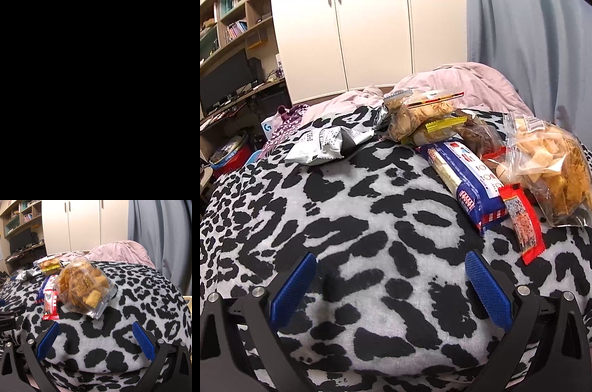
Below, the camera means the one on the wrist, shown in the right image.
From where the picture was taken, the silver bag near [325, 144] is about 17.7 centimeters away.
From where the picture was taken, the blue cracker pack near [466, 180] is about 15.2 centimeters away.
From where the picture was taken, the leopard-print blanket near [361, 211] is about 16.3 centimeters away.
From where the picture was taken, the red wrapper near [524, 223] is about 12.5 centimeters away.
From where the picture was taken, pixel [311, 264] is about 10.3 centimeters away.
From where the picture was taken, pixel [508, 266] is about 11.8 centimeters away.
